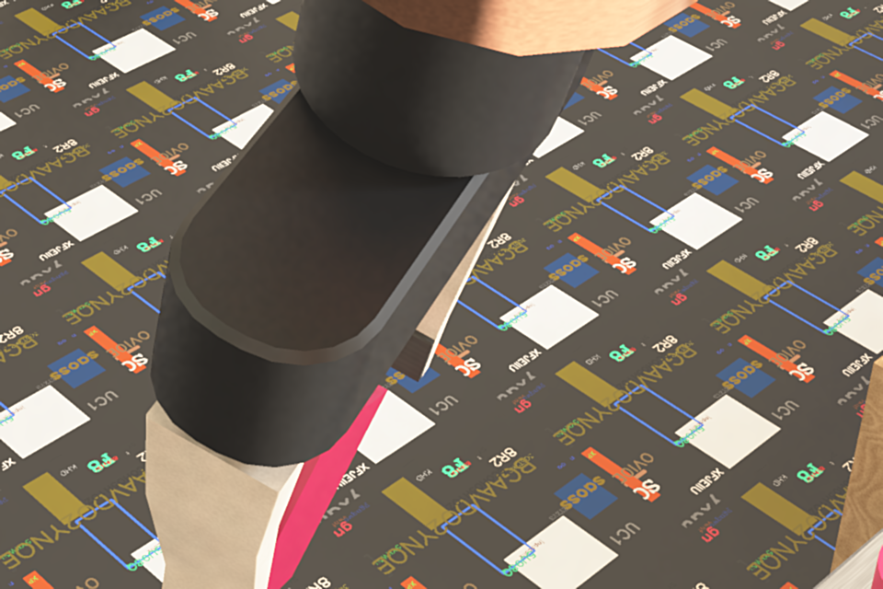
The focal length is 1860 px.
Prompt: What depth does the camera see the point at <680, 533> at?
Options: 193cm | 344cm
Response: 193cm

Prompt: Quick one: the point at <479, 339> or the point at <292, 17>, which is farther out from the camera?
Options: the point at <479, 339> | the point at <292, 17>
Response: the point at <292, 17>

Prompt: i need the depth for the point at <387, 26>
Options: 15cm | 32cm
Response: 32cm

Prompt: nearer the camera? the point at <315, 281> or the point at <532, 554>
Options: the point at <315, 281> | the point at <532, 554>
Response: the point at <315, 281>

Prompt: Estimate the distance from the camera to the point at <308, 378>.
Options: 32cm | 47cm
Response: 32cm

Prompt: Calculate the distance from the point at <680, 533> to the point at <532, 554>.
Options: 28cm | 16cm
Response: 16cm

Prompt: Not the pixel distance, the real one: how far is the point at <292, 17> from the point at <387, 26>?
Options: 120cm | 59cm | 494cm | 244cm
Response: 244cm

